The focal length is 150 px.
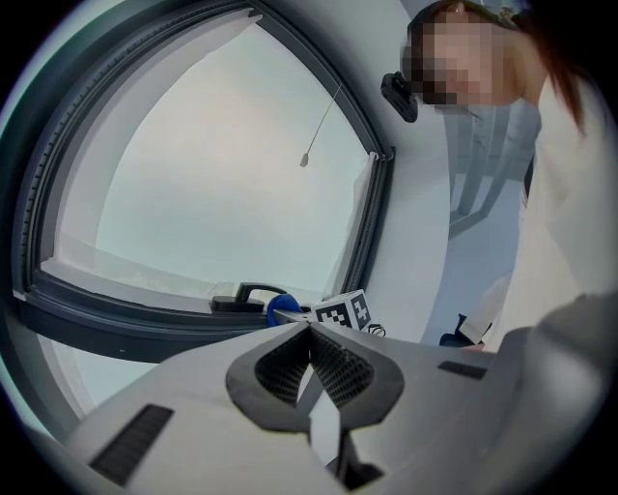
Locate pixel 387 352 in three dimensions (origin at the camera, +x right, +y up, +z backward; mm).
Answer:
(41, -54, -61)

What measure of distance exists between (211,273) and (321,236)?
0.322m

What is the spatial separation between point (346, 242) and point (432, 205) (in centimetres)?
37.3

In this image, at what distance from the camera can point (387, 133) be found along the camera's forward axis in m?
0.551

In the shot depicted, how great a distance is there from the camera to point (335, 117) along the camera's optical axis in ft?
1.342

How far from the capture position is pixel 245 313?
0.277 metres

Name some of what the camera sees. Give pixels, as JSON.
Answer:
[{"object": "pull cord", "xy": [305, 160]}]

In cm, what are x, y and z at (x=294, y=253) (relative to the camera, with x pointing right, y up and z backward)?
(-3.8, -1.4, -39.9)

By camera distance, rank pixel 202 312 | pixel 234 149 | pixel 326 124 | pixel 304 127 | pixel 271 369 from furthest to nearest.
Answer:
pixel 326 124, pixel 304 127, pixel 234 149, pixel 202 312, pixel 271 369

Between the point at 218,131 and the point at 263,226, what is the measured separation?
22.1 centimetres

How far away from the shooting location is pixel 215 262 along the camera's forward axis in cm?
26.2

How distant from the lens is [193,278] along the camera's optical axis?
235 millimetres

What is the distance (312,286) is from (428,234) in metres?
0.460

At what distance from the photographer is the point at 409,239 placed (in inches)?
19.06

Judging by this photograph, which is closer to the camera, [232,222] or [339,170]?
[232,222]

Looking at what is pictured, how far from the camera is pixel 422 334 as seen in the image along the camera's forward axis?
14.19 inches

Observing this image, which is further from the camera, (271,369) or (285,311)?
(285,311)

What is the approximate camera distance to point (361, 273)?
54.3cm
